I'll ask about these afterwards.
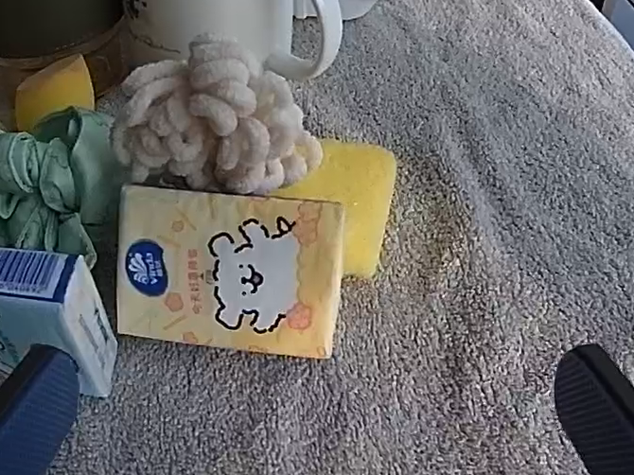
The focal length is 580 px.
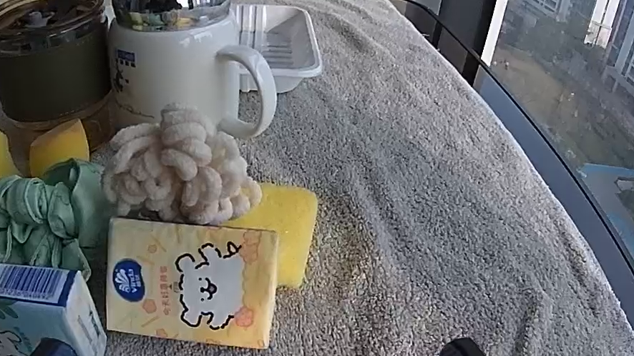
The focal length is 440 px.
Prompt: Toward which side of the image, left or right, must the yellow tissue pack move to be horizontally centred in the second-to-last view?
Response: right

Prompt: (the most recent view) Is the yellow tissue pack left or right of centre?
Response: left

